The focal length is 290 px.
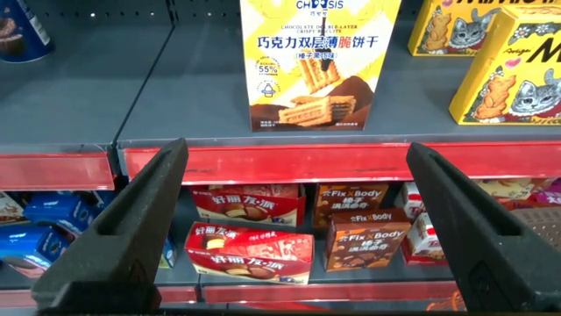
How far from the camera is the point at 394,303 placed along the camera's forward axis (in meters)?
0.589

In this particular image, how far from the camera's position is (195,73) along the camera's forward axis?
1.211 feet

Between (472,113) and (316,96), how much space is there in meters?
0.167

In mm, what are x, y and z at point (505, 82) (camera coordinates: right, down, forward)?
(208, -69, 266)

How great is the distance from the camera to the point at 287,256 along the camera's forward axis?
0.502 m

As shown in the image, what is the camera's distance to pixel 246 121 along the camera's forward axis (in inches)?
11.85

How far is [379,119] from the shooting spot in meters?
0.303

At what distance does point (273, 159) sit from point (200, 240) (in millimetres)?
320

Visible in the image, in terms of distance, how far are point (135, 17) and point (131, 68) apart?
146 millimetres

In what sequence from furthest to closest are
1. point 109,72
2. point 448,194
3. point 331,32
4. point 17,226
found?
point 17,226
point 109,72
point 331,32
point 448,194

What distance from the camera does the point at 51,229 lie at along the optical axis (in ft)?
1.713

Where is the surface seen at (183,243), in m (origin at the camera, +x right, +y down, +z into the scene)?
(-0.212, 0.190, 0.626)

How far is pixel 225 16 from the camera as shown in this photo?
467 millimetres

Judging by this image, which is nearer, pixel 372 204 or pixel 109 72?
pixel 109 72

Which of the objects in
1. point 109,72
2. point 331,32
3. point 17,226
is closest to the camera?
point 331,32

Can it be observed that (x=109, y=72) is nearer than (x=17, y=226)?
Yes

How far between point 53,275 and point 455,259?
0.108 meters

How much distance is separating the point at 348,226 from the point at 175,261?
370 millimetres

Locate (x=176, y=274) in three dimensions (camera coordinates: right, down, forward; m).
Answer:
(-0.213, 0.241, 0.584)

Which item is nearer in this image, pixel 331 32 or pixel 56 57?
pixel 331 32

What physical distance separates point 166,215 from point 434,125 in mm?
290

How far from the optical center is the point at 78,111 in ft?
1.032

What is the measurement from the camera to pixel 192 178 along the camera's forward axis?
29.1cm
